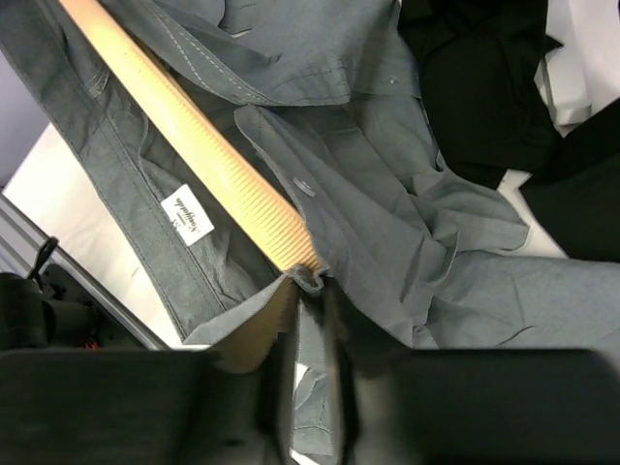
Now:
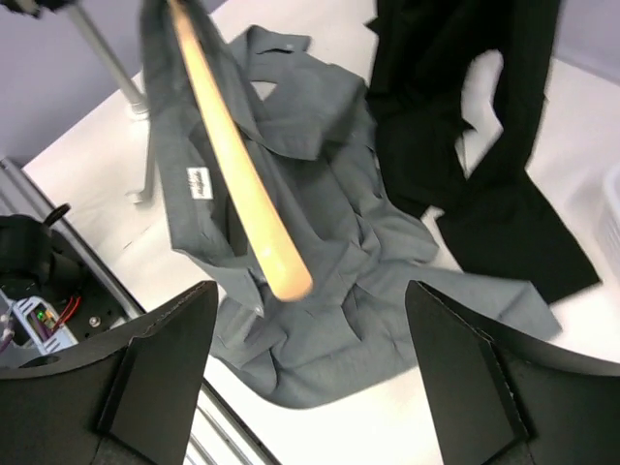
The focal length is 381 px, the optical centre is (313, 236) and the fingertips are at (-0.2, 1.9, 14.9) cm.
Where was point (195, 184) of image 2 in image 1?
[181, 221]
